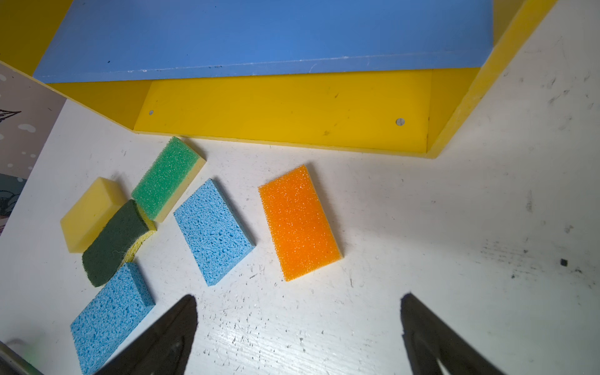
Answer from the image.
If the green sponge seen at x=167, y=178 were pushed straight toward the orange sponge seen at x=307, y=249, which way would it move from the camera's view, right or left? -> right
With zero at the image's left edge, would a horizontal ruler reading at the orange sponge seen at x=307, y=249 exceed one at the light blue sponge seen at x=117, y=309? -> yes
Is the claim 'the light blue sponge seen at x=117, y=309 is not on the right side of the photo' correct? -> yes
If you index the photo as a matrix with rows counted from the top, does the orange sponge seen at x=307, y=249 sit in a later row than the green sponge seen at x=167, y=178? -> yes
